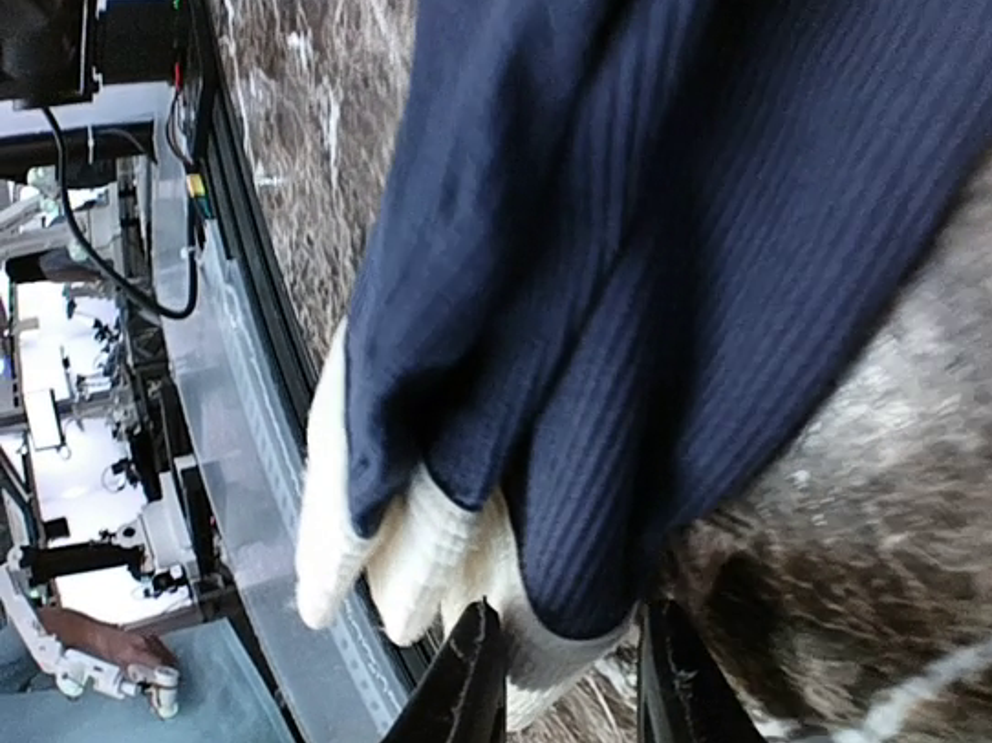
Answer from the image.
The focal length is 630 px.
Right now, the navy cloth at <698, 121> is 8.2 centimeters from the gripper tips.
